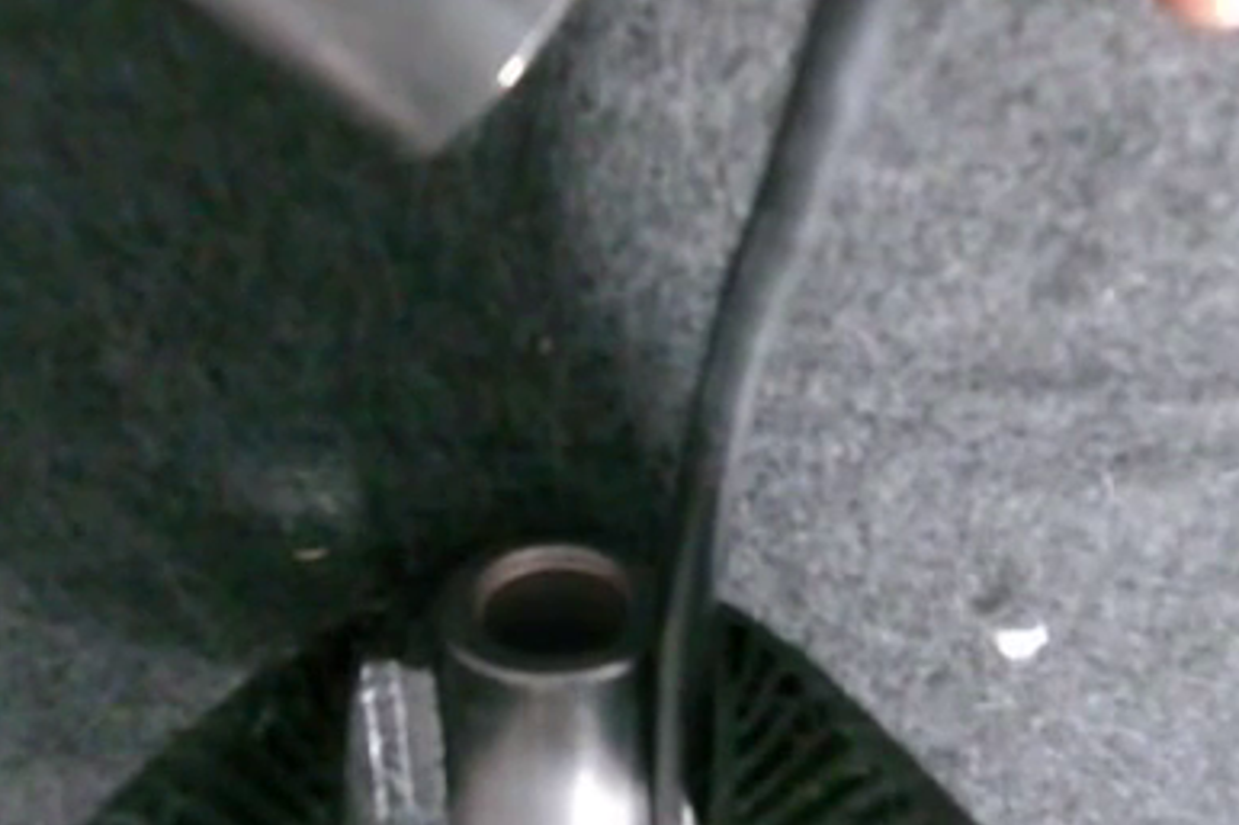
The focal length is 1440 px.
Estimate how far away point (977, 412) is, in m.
0.14
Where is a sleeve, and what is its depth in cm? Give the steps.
Pixel: (544, 823)
Opposite edges: (446, 770), (645, 767)
Apparent size = √((645 − 446)² + (770 − 767)²) = 199 px
Physical size ≈ 1.7 cm
Depth = focal length × physical size ÷ apparent size = 1440 × 1.7 ÷ 199 = 12.3 cm
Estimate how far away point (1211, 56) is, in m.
0.12
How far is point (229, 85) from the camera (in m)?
0.12
